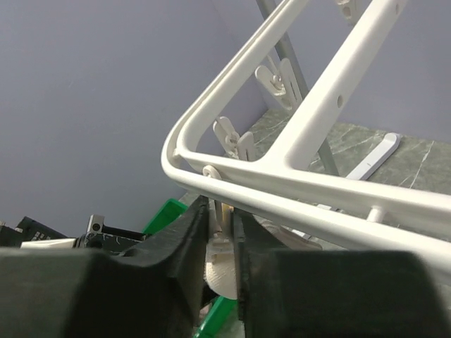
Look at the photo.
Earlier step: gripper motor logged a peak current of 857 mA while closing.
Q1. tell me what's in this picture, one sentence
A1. A dark two-fingered gripper is reaching toward a white tubular rack with small pale clips hanging from it, with a plain wall and a grey floor behind.

Q2. Current distance from fingertips to the clip located at <225, 228>?
A2. 0.023m

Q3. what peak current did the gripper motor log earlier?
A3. The gripper motor logged a peak current of 857 mA.

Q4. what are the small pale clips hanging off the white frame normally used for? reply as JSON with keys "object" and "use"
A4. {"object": "clip", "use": "holding laundry in place while it dries"}

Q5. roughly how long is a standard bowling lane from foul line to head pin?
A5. about 18 m (60 ft)

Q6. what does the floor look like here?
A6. grey, marble-look with pale veins

